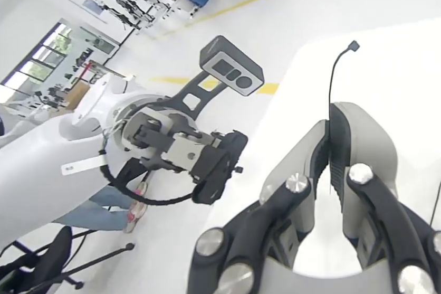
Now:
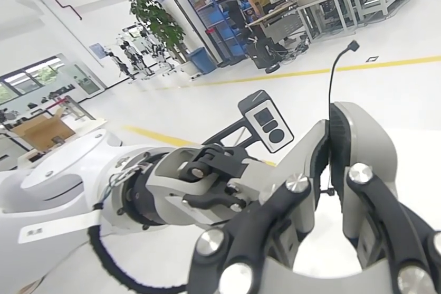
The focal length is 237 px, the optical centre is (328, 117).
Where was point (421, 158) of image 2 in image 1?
[404, 53]
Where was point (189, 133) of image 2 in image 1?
hidden
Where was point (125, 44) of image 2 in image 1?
out of view
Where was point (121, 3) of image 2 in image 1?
out of view
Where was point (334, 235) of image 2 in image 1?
hidden
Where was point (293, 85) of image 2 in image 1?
out of view
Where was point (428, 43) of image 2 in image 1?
out of view
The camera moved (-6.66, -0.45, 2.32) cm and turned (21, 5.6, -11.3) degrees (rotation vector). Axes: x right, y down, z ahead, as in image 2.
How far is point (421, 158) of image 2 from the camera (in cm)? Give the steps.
In image 1: (404, 53)
Lens distortion: small
Without the rotation = (404, 53) rotated by (-21, -5.6, 11.3) degrees = (380, 155)
Shift in x = 380 − 421 = -41 px
Pixels from centre = 380 − 328 = 52 px
Depth = (focal length × move right − pixels from centre × move ahead) / shift = (237 × (-6.66) − 52 × 2.32) / (-41) = (-1578.42 − 120.64) / (-41) = -1699.06 / (-41) = 41.4 cm
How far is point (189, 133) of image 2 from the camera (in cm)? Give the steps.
In image 1: hidden, so can't triangulate
Depth by eye ≈ 271.2 cm
